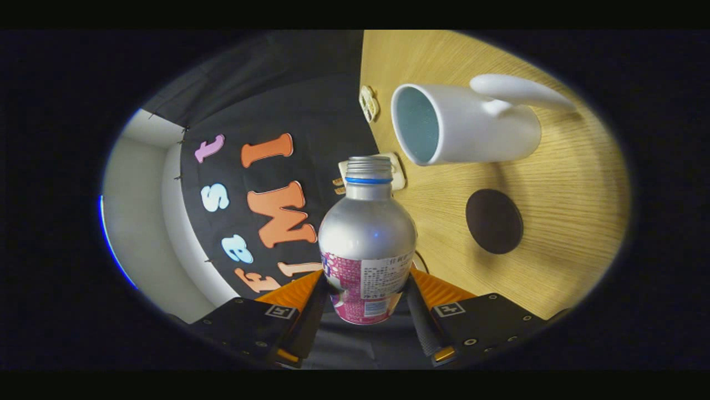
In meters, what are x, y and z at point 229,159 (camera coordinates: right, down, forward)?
(-0.658, -0.279, 0.728)

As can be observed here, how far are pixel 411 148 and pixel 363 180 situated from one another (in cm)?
5.1

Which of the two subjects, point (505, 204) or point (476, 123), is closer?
point (476, 123)

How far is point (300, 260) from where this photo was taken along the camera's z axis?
87.3 cm

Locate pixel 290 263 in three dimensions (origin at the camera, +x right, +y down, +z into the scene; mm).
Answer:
(-362, 337, 874)

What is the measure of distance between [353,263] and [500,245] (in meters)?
0.155

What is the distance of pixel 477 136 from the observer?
7.3cm

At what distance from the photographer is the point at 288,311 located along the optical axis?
7.3cm

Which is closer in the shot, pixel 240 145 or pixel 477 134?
pixel 477 134

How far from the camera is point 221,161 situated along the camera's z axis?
0.724 m

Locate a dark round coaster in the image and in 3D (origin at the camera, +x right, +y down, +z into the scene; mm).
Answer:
(493, 221), at (138, 16, 148)

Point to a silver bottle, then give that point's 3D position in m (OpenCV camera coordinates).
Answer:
(366, 233), at (0.004, 0.016, 0.095)

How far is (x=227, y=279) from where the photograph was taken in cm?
87.8

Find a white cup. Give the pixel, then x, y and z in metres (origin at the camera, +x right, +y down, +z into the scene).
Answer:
(466, 124), at (0.053, -0.047, 0.069)

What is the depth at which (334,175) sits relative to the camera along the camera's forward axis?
78.8 cm

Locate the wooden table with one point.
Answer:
(554, 221)

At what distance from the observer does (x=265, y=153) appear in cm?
74.0

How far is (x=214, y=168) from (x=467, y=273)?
112.6cm

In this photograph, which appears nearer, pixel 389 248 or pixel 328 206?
pixel 389 248

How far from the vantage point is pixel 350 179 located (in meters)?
0.103

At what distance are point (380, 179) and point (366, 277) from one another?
0.066 meters
